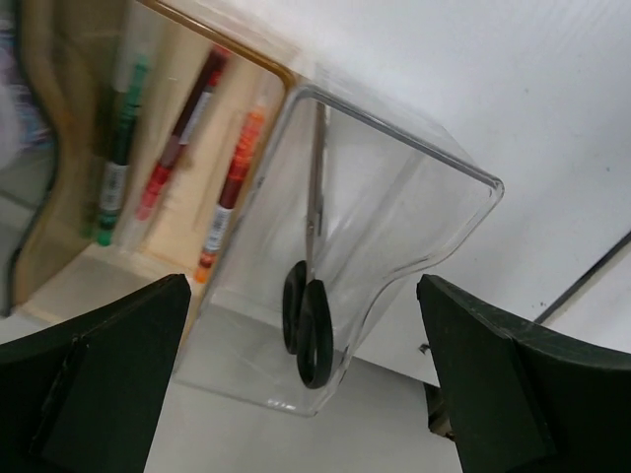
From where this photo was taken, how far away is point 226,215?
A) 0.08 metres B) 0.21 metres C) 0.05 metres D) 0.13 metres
B
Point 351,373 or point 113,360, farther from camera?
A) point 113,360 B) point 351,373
B
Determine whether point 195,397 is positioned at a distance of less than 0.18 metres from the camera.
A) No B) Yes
A
